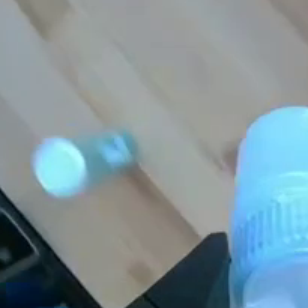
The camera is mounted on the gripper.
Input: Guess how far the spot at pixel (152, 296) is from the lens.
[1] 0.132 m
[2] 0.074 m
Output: 2
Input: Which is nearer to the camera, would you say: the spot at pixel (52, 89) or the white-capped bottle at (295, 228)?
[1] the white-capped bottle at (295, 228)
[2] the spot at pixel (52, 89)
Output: 1
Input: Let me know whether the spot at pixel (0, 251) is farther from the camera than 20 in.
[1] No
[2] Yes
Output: 1
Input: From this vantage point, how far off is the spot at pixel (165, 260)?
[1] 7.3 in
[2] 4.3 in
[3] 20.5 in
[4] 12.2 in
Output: 4
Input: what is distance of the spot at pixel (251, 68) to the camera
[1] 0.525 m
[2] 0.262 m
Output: 2
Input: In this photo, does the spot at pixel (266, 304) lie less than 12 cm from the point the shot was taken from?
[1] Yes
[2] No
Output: 1
